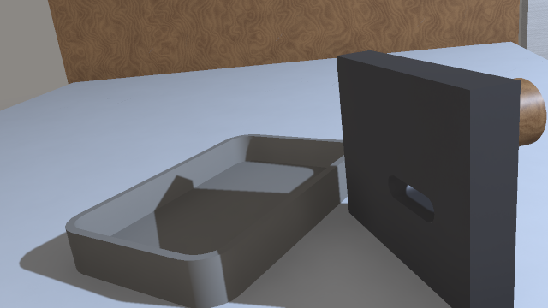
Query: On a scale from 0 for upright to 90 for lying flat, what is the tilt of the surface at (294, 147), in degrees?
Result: 0
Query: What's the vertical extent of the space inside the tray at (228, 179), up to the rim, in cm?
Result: 2
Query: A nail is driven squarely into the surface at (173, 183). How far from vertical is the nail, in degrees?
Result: 90
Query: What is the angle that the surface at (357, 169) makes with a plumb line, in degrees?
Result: 0
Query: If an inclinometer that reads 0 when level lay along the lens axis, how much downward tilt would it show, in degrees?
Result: 18
